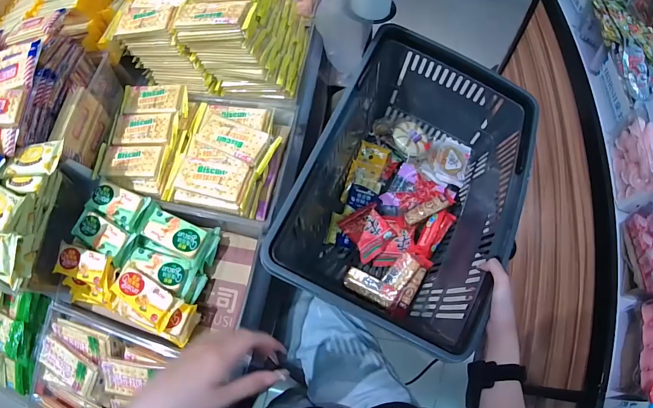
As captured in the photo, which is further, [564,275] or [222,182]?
[564,275]

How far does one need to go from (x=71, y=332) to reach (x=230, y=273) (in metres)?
0.258

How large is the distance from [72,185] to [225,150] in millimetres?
259

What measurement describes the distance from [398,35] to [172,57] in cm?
38.9

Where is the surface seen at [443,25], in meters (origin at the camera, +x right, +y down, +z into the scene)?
(0.730, -1.026, 1.925)

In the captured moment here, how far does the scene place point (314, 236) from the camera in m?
0.738

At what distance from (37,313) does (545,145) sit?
1.415 meters

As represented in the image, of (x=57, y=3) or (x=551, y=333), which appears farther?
(x=551, y=333)

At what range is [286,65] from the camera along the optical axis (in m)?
0.593

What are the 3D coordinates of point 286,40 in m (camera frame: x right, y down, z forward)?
(-0.060, -0.281, 0.593)

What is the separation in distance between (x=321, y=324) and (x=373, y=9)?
20.25 inches

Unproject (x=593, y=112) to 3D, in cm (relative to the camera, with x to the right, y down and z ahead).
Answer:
(74.8, -24.3, 80.0)

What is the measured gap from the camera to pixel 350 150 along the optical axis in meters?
0.777

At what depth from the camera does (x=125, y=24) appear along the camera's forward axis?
1.619 feet

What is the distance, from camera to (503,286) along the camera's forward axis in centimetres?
46.1

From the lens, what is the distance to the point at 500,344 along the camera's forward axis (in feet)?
1.396

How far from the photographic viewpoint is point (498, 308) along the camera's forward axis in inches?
17.81

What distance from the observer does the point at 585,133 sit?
82.9 centimetres

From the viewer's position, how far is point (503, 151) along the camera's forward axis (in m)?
0.618

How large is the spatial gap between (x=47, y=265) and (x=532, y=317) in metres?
1.212

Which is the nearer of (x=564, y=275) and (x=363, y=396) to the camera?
(x=363, y=396)
